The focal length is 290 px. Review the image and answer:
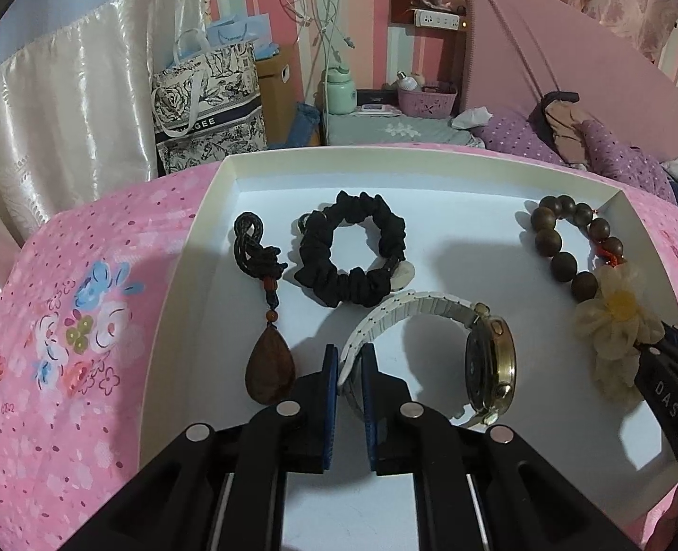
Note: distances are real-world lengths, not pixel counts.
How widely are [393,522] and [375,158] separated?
0.664ft

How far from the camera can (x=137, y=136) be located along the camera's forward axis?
36.6 cm

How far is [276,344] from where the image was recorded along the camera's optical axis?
13.2cm

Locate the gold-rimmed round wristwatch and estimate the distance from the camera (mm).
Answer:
(488, 364), 93 mm

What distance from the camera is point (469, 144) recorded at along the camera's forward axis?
2.420 feet

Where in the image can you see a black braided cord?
(248, 247)

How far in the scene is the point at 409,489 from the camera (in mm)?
101

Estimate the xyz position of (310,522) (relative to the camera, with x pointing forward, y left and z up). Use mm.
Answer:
(94, 14, -109)

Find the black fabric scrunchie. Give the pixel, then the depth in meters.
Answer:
(351, 248), 0.169 meters

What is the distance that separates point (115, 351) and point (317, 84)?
3.306 feet

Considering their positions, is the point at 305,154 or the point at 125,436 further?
the point at 305,154

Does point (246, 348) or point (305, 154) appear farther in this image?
point (305, 154)

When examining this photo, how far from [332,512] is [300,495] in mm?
16

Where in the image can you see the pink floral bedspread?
(65,335)

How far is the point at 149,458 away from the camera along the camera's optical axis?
84mm

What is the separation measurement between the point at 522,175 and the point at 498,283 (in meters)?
0.090

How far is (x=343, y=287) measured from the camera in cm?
14.3

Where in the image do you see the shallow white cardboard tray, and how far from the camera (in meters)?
(217, 208), 0.167 meters

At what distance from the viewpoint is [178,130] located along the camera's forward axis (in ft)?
1.617

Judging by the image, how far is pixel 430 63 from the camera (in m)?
0.778

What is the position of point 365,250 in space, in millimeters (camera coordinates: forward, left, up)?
(168, -16, 15)

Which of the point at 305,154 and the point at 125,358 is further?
the point at 305,154
